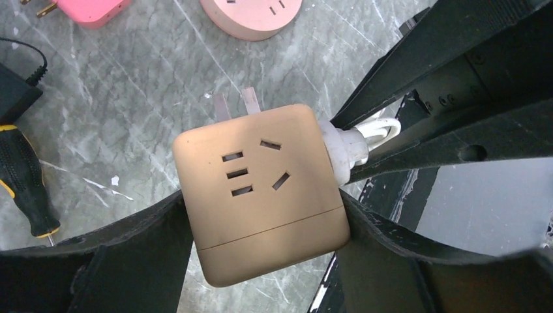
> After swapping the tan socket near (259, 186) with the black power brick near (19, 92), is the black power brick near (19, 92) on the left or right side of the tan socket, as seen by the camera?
Right
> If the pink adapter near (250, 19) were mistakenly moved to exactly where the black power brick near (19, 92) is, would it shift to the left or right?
Left
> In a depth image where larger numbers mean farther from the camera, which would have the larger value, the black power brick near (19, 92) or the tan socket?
The black power brick
